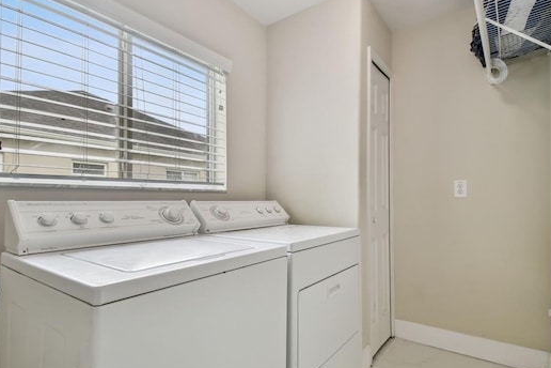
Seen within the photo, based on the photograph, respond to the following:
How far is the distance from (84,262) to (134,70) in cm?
109

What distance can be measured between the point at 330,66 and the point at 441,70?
93 cm

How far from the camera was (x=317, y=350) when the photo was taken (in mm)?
1317

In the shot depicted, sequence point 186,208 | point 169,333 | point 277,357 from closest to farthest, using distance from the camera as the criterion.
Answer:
1. point 169,333
2. point 277,357
3. point 186,208

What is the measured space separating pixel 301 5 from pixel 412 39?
0.95 m

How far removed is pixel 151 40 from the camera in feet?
5.43

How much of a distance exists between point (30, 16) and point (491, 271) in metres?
2.88

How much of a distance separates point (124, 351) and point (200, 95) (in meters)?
1.57

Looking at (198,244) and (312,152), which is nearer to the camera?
(198,244)

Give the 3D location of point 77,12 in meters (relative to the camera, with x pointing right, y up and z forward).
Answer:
(-0.87, 0.75, 1.39)

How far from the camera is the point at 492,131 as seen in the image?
2.06m

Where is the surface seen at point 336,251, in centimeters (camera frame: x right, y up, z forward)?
(31, -35, 151)

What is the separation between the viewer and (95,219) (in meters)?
1.19

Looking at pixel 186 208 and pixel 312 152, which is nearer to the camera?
pixel 186 208

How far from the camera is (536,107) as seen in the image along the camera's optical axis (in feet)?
6.28

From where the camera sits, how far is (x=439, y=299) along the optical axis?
2.19m

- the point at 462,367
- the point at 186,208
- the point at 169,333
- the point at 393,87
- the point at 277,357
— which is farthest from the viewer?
the point at 393,87

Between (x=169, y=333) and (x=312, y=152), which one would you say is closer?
(x=169, y=333)

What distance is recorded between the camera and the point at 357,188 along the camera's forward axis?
1.86 metres

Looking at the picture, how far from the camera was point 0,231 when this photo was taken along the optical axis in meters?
1.15

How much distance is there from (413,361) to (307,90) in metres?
2.01

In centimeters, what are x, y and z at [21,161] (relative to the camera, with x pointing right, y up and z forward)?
(-99, 9, 122)

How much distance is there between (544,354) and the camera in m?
1.81
